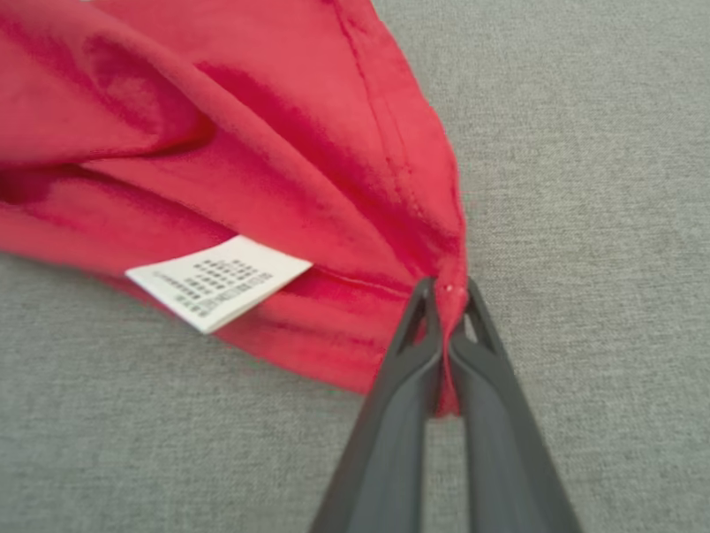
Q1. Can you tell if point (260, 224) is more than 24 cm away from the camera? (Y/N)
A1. N.

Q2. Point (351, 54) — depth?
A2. 17.6 cm or so.

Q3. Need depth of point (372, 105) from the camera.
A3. Roughly 15.4 cm from the viewpoint.

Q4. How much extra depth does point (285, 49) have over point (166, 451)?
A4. Something like 3.9 cm.

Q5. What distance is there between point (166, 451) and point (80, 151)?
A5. That's roughly 10.6 cm.

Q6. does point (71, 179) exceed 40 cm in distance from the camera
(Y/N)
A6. N.

